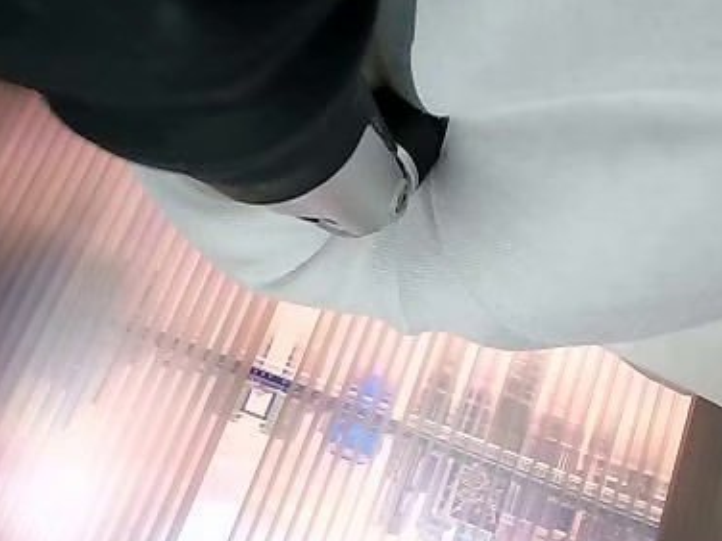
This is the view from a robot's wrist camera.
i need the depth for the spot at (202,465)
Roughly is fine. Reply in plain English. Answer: Along the camera's viewing axis, the spot at (202,465) is 5 ft out.
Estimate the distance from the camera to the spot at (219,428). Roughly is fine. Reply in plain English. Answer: Seen from the camera, the spot at (219,428) lies at a depth of 5 ft.
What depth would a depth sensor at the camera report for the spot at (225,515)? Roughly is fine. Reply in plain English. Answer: The spot at (225,515) sits 5 ft from the camera.
